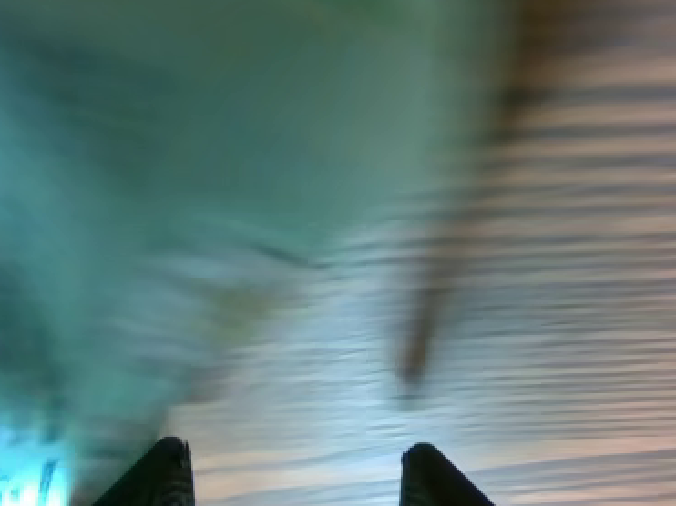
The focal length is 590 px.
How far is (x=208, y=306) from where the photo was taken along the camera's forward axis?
0.081 m

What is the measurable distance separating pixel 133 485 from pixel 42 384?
0.029m

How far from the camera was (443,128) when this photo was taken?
0.210 ft

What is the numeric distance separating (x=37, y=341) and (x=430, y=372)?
0.060m

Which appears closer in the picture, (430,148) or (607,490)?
(430,148)

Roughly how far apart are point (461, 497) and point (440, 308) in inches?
0.99

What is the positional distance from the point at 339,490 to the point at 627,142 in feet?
0.293

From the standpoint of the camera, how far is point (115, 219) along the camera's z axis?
0.070 meters

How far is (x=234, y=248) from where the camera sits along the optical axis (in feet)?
0.241

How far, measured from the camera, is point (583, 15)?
0.187 ft

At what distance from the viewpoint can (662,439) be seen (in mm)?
109

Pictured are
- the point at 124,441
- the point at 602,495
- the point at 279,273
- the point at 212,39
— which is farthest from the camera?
the point at 602,495

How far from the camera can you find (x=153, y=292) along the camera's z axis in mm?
78

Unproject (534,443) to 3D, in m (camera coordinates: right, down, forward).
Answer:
(0.036, 0.035, 0.111)

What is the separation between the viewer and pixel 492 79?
0.061m

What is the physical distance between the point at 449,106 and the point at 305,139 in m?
0.015

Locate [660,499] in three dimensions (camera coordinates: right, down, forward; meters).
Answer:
(0.067, 0.051, 0.126)

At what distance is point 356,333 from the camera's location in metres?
0.088

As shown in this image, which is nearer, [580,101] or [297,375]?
[580,101]

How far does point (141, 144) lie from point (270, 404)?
5.4 cm

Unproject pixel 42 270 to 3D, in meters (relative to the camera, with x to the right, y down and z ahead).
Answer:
(-0.039, 0.002, 0.075)

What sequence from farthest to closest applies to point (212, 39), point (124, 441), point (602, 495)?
point (602, 495), point (124, 441), point (212, 39)
